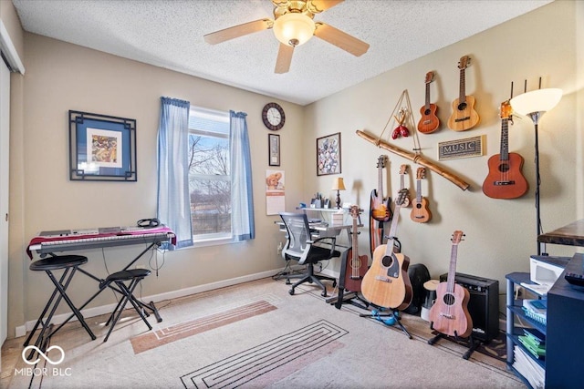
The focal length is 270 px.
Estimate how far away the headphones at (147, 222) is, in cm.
283.6
